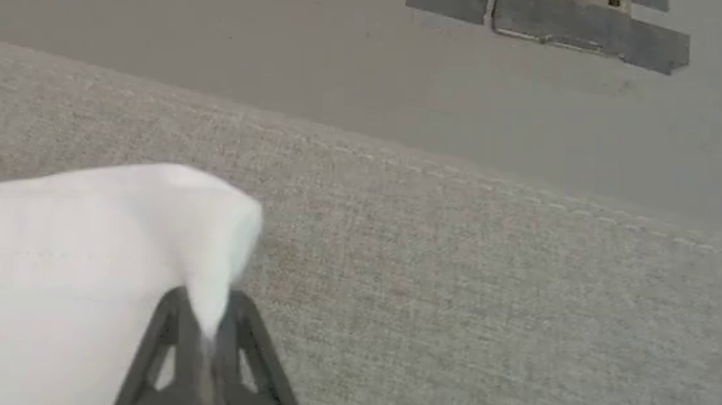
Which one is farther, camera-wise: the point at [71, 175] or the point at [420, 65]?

point at [420, 65]

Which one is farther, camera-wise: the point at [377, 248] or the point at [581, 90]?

point at [581, 90]

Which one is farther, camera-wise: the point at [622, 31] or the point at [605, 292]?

point at [622, 31]

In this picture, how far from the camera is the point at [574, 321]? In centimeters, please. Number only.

15.4

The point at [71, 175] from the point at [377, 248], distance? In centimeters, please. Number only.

7.2

